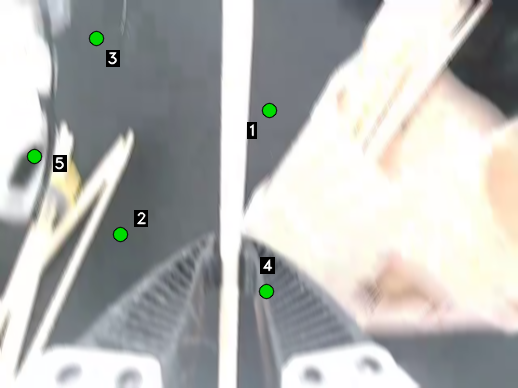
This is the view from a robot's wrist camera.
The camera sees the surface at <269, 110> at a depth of 35 cm.
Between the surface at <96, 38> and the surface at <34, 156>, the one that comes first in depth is the surface at <34, 156>.
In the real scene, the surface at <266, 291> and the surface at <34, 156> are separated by 26 cm, point to point.
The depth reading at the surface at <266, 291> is 10 cm.
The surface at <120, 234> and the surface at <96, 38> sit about 18 cm from each other.
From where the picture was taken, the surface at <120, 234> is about 29 cm away.
